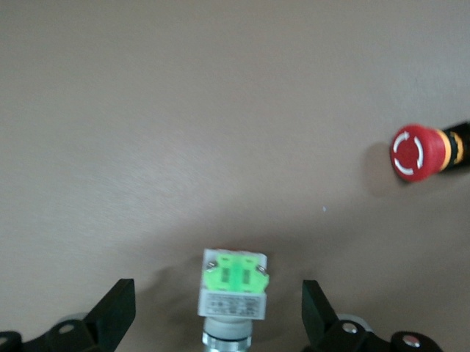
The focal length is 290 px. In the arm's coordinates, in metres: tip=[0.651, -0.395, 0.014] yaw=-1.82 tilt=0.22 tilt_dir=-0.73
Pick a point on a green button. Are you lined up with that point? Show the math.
Green button: at (233, 292)
Going straight down, the gripper lands at: (219, 286)
Error right in the picture ≈ 0.008 m
Error up in the picture ≈ -0.004 m
Picture right, in the arm's axes = (cos(yaw), sin(yaw)) = (cos(-1.82), sin(-1.82)) = (-0.247, -0.969)
Picture up, in the arm's axes = (-sin(yaw), cos(yaw)) = (0.969, -0.247)
Move = error right · picture right + error up · picture up = 0.008 · (-0.247, -0.969) + (-0.004) · (0.969, -0.247) = (-0.006, -0.007) m
New position = tip + move = (0.651, -0.395) + (-0.006, -0.007) = (0.645, -0.402) m
Distance to move = √((-0.006)² + (-0.007)²) = 0.009 m
Lined up (within 0.02 m)? 0.009 < 0.02, so yes
